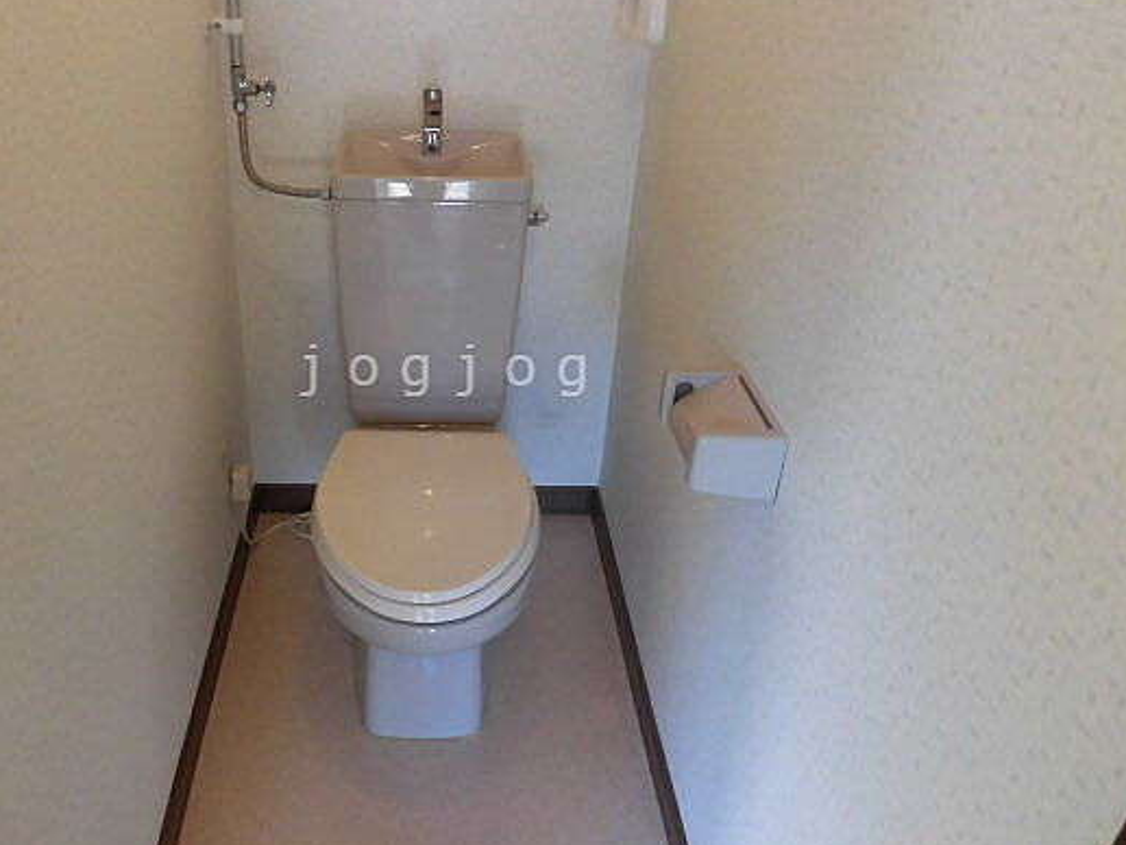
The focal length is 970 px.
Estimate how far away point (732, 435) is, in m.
1.11
